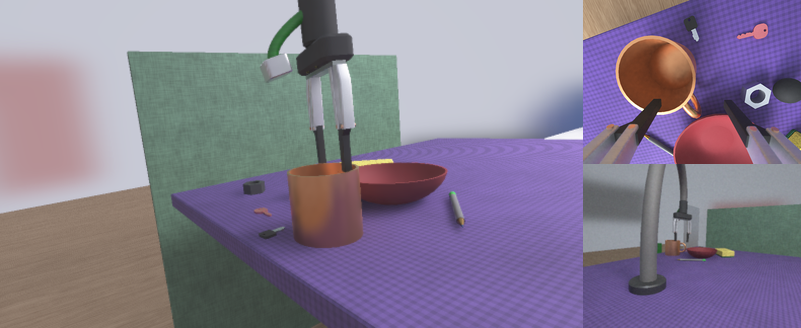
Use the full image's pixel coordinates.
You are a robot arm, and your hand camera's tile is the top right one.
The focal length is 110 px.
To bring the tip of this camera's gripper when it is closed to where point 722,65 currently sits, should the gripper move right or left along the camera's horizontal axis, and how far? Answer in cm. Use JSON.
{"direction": "right", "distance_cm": 5.1}

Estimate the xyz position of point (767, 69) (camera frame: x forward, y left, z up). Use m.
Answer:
(0.189, -0.128, 0.021)

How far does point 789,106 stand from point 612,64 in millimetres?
332

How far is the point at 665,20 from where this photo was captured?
0.18 meters

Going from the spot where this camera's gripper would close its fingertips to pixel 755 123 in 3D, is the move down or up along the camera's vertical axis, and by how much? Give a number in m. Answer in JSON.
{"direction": "down", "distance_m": 0.056}

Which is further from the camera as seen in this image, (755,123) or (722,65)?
(755,123)

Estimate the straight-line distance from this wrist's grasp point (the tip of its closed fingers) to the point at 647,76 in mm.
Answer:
97

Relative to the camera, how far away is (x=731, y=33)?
0.578 ft

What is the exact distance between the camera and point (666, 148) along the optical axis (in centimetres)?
23.6

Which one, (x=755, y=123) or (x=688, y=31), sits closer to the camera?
(x=688, y=31)

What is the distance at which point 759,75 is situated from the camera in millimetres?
192

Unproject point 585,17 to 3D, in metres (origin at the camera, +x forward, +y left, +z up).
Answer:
(0.792, 0.762, 0.458)

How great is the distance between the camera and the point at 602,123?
0.23m

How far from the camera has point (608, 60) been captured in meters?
0.20

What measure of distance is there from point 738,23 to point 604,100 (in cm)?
28.0

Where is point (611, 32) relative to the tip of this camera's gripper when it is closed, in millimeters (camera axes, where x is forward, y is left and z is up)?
(52, 135, 107)

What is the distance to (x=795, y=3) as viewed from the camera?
161 millimetres

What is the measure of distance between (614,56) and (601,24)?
0.87 metres

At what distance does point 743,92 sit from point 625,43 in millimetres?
218

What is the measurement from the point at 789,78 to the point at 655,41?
201 millimetres

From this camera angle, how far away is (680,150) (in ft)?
0.69

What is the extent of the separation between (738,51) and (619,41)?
0.20 meters

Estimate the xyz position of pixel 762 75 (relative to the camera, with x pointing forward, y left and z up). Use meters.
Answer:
(0.192, -0.122, 0.011)

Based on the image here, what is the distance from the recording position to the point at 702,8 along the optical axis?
0.17m
